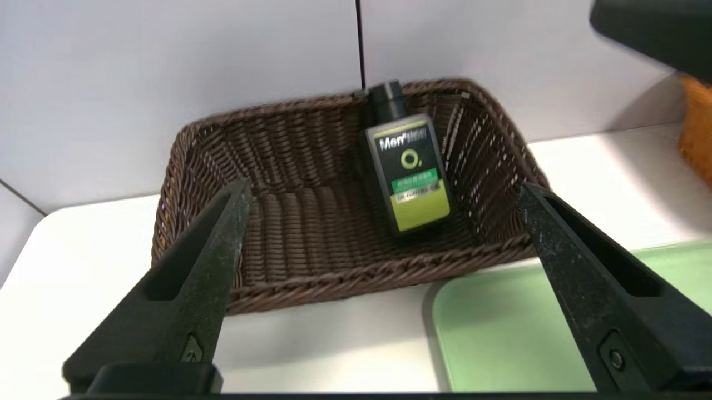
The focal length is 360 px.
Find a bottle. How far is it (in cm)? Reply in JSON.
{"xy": [404, 160], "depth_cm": 31.8}
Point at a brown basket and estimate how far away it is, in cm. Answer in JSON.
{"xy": [322, 253], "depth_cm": 34.8}
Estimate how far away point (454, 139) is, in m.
0.377
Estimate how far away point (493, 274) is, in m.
0.322
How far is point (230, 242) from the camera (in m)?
0.102
